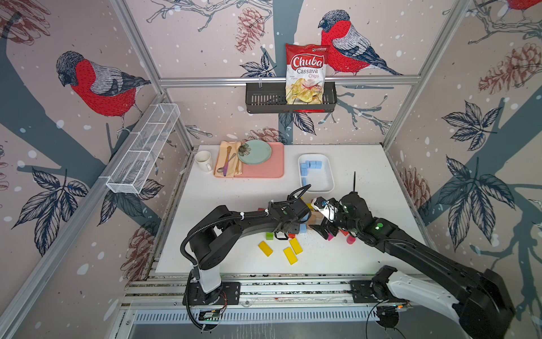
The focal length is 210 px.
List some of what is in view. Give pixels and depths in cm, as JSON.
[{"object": "yellow block", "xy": [291, 257], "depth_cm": 82.6}, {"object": "yellow block", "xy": [298, 249], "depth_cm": 84.3}, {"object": "yellow block", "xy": [268, 252], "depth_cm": 83.7}, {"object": "purple handled spoon", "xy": [225, 169], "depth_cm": 110.6}]
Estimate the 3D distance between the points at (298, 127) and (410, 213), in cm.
70.1
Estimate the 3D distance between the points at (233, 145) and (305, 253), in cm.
71.5
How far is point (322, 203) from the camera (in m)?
0.67
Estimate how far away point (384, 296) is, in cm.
66.0
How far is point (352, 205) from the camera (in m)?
0.59
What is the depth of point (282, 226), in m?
0.64
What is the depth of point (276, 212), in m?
0.64
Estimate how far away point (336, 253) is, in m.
0.84
